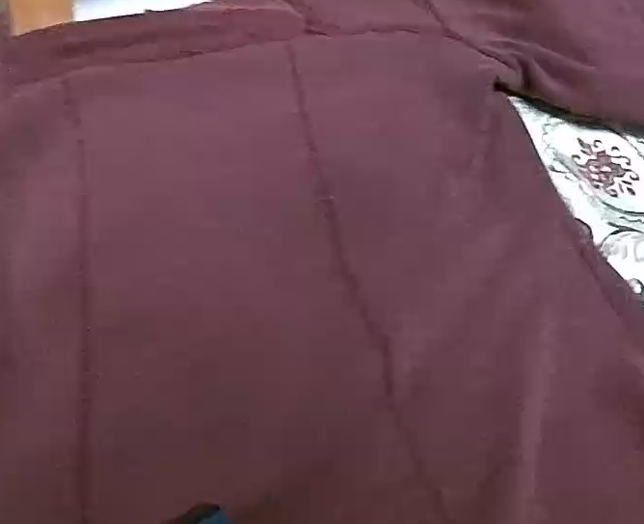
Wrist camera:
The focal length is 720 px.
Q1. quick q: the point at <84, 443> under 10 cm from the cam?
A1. no

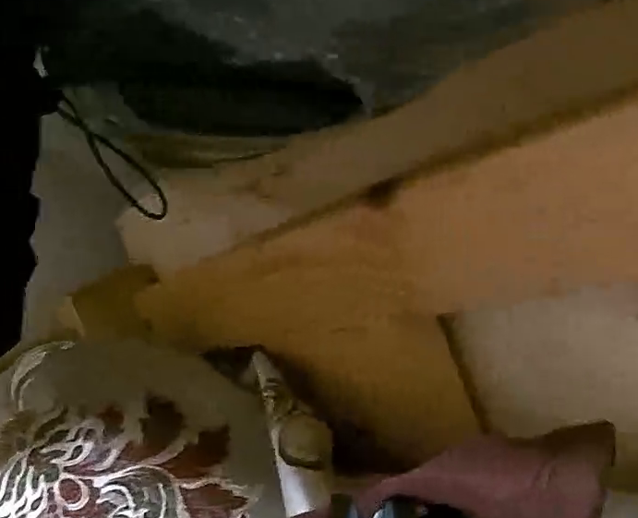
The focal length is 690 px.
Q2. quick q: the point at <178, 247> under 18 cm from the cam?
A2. no

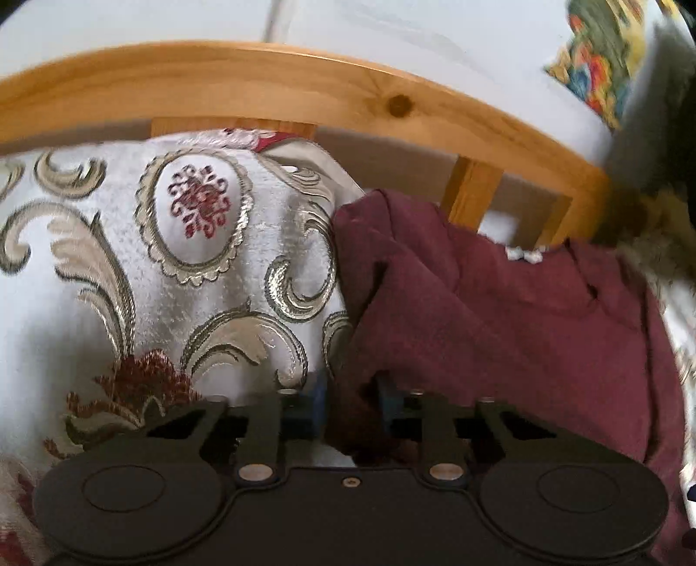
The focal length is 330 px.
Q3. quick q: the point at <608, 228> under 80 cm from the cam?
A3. yes

